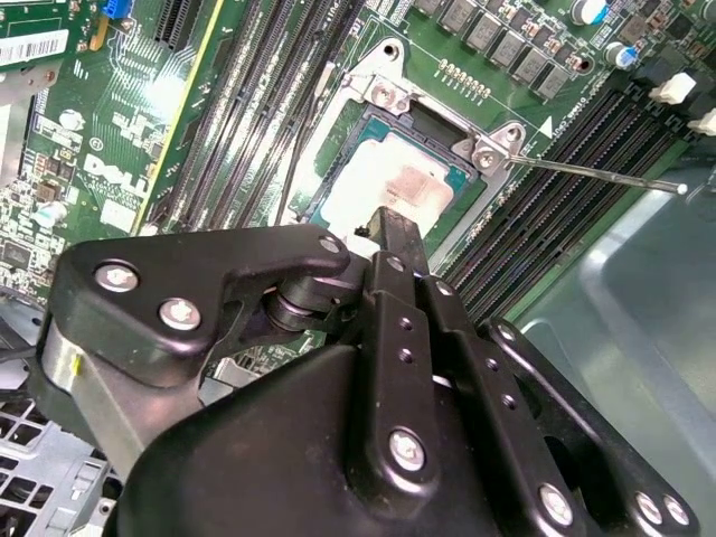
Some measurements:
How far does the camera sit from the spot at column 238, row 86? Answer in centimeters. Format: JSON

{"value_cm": 16.1}

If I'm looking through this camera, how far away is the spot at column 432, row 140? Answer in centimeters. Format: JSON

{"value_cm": 17.1}

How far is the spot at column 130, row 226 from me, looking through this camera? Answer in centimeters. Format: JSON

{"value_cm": 19.6}

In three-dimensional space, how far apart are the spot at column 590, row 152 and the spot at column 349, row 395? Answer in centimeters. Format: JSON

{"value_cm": 14.5}

